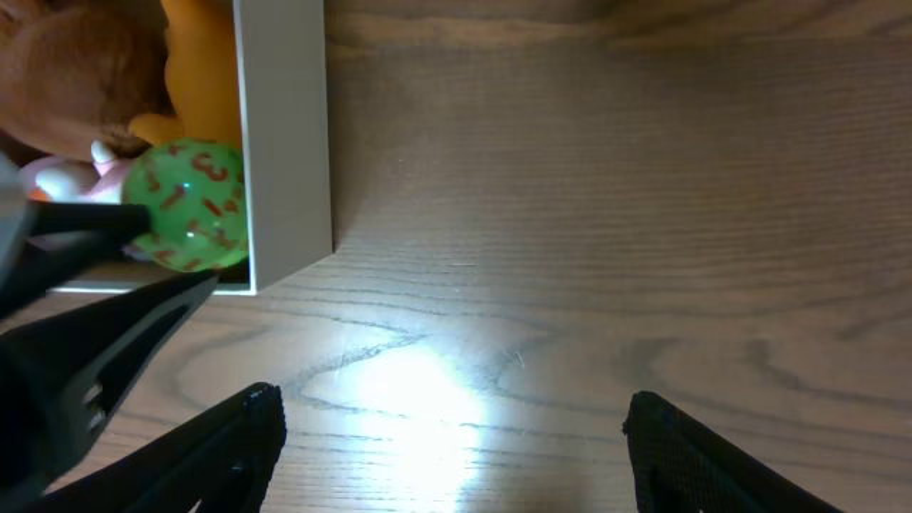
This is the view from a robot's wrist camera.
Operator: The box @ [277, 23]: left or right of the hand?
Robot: Left
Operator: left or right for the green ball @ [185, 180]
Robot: Left
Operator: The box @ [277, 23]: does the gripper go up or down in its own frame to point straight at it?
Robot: Up
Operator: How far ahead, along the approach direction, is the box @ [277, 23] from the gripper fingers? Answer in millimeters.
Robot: 175 mm
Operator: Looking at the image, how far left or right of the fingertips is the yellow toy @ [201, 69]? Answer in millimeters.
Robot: Left: 128 mm
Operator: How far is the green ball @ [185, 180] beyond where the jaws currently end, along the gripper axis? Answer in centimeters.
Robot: 12.5 cm
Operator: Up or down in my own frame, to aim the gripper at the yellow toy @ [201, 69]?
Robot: Up
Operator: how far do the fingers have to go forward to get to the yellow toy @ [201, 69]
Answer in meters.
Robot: 0.177 m
